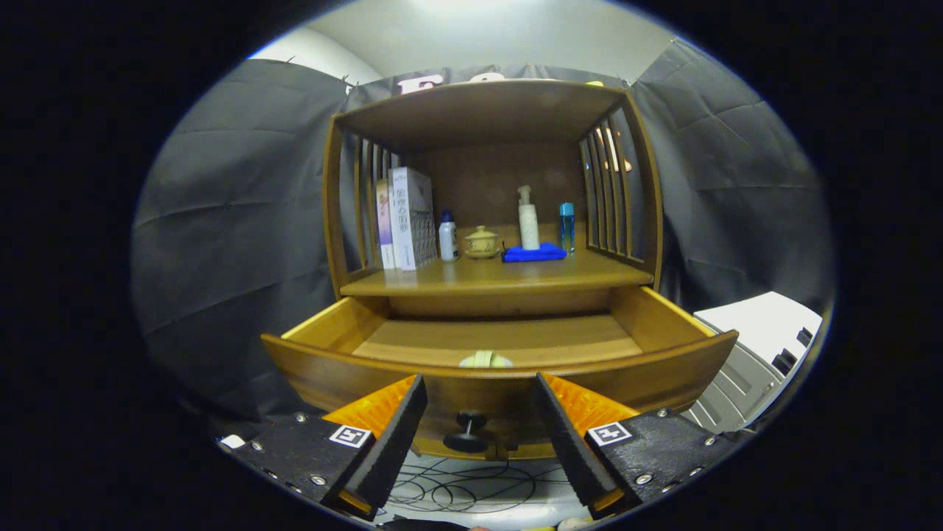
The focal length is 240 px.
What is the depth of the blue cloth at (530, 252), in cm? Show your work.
True span ≈ 13.2 cm
Endpoints: (504, 253), (564, 251)
Span in the image = √((564 - 504)² + (253 - 251)²) = 60 px
Depth = focal length × true span / span in the image = 240 × 13.2 / 60 = 52.8 cm
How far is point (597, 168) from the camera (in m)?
0.48
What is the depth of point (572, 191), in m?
0.61
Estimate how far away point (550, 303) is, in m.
0.46
